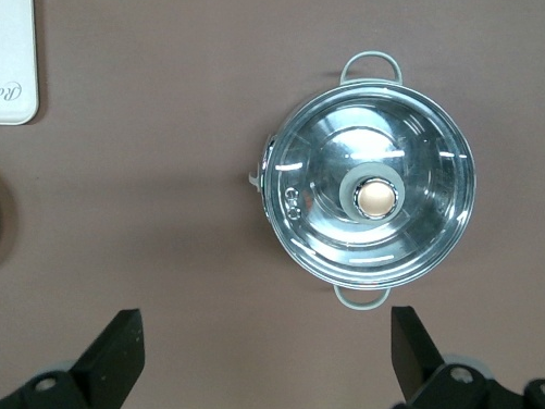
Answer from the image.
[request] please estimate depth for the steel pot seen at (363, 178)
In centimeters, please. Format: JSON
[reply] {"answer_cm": 43.2}
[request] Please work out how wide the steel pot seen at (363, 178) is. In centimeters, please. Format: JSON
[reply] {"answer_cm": 24.1}
